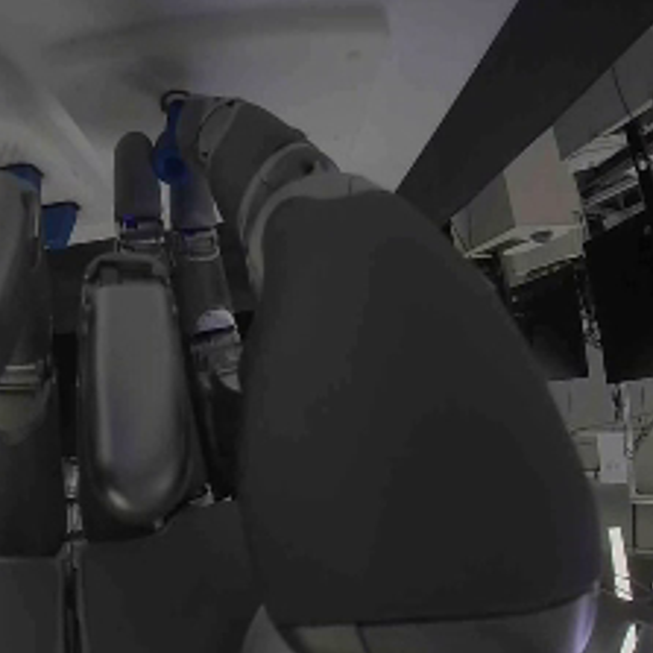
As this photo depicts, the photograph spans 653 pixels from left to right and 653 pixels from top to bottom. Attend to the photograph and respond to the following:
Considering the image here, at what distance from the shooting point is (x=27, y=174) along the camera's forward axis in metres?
0.128

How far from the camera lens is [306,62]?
0.387ft

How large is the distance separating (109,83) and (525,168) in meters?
1.628

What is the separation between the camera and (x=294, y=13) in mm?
103

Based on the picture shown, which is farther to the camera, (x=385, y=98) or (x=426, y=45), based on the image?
(x=385, y=98)

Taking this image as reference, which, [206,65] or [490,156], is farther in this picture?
[490,156]

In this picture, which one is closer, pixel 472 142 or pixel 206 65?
pixel 206 65

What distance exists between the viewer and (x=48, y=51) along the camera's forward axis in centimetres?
8.9

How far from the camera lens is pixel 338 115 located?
0.152 m

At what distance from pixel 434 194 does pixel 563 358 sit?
4.934 feet

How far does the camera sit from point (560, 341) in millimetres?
1501

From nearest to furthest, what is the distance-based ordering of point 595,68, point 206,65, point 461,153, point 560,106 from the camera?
point 206,65 < point 595,68 < point 560,106 < point 461,153

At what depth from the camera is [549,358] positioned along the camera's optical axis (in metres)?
1.543

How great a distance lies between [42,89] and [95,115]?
2.1 centimetres

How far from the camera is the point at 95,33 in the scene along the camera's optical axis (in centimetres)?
9.1

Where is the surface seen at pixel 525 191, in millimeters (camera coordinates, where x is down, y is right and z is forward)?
(-406, 805, 1426)

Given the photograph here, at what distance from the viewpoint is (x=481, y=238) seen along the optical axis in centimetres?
163.2

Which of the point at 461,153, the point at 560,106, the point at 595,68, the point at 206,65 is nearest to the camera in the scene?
the point at 206,65

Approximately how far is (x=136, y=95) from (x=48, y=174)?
0.066 meters

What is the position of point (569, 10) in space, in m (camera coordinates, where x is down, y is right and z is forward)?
(-0.093, 0.098, 0.116)

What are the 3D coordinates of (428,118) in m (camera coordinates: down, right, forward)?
(-0.080, 0.052, 0.179)

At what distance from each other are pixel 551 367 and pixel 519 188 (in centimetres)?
60.8

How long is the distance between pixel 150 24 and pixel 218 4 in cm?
2.2
